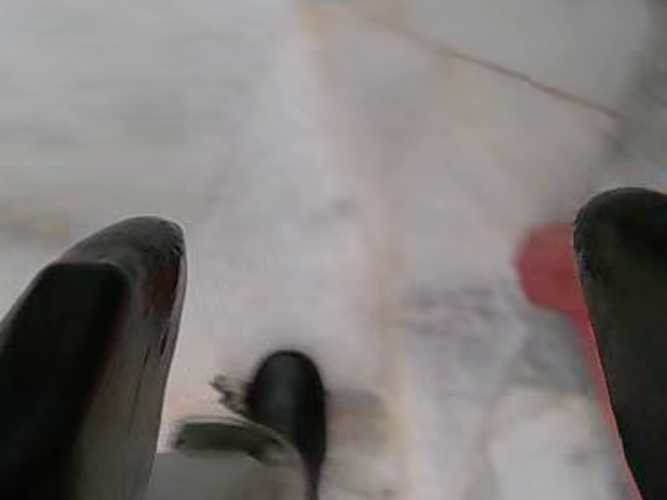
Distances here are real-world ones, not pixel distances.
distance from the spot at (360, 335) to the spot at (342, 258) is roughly 0.072 m
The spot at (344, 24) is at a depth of 0.667 m.
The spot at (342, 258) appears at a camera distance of 0.662 m.
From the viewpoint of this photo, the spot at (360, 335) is 0.659 m away.
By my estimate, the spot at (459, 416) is 0.652 m from the camera.
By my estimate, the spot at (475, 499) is 0.648 m from the camera.
